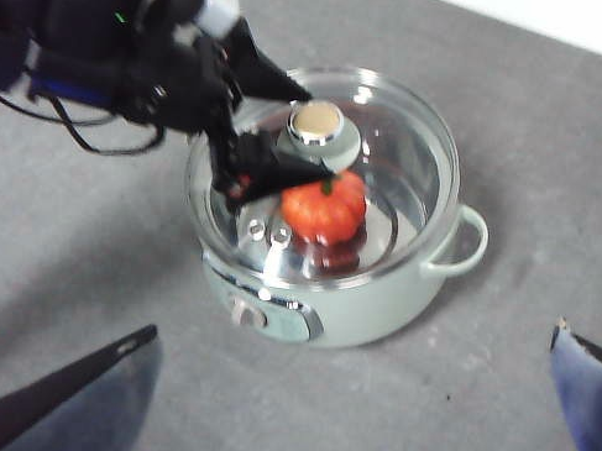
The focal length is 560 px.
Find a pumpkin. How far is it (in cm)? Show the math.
Location: (325, 209)
Edges: (288, 224), (366, 200)
Apparent size = sqrt((366 - 288)^2 + (224 - 200)^2) = 82 px
Actual size ≈ 7.7 cm
Distance = focal length * actual size / apparent size = 560 * 7.7 / 82 = 52.6 cm
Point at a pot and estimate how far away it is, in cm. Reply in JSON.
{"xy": [361, 310], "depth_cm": 46.0}
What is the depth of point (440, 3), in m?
0.839
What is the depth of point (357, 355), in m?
0.536
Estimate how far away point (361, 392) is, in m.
0.516
